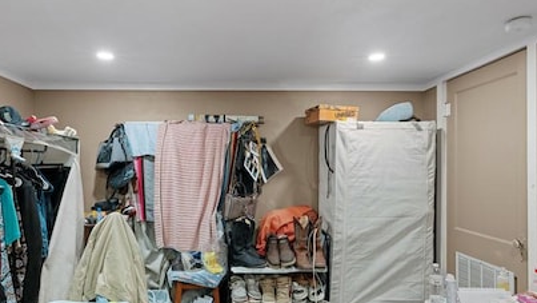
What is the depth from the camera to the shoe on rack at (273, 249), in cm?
280.9
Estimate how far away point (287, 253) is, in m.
2.807
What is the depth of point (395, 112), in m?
2.831
